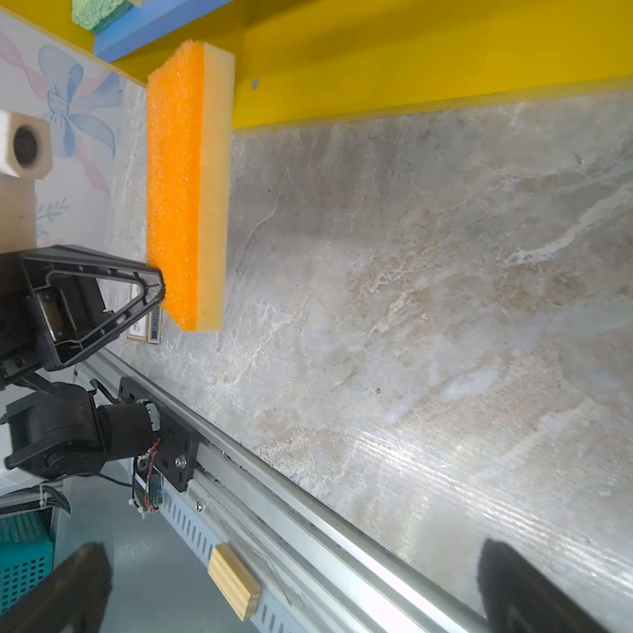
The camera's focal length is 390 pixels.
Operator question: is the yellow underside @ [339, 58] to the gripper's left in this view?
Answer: no
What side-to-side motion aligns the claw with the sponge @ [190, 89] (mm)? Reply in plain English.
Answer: 41 mm to the left, approximately.
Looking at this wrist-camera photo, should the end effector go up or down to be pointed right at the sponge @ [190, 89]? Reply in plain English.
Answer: Camera frame says up.
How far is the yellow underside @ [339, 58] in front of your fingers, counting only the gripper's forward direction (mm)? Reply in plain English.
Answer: Around 296 mm forward.
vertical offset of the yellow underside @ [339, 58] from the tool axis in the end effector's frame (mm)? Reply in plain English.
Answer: Move 138 mm up.
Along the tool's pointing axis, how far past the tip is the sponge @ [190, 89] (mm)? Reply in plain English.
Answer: It's 131 mm.
